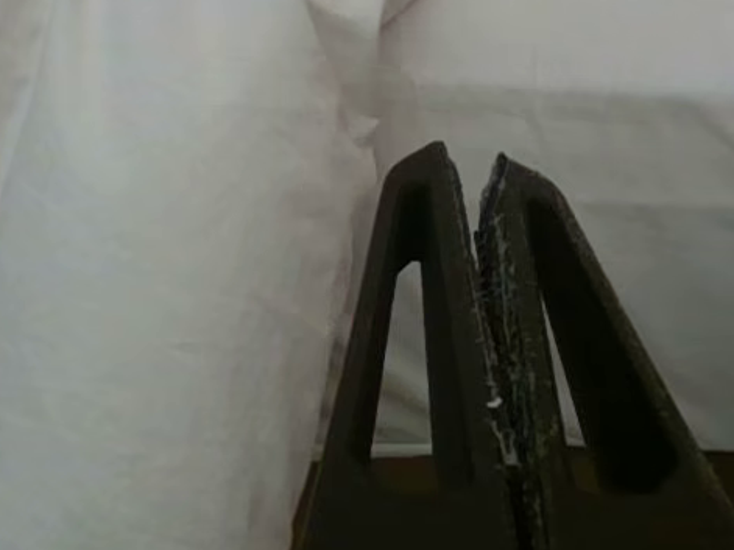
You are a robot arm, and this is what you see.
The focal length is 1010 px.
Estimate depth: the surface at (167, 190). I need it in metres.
The z-distance from the camera to the surface at (167, 190) is 0.396 metres.
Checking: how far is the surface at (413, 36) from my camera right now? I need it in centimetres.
In this image, the depth of the surface at (413, 36) is roughly 49.0 centimetres.
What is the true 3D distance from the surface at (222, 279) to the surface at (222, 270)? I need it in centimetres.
The distance separating the surface at (222, 279) and the surface at (222, 270) is roughly 0.4 centimetres.
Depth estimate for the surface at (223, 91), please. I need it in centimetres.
Seen from the camera, the surface at (223, 91) lies at a depth of 40.2 centimetres.
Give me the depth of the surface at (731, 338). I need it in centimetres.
The camera is separated from the surface at (731, 338) by 53.9 centimetres.
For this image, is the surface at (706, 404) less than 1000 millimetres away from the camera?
Yes.
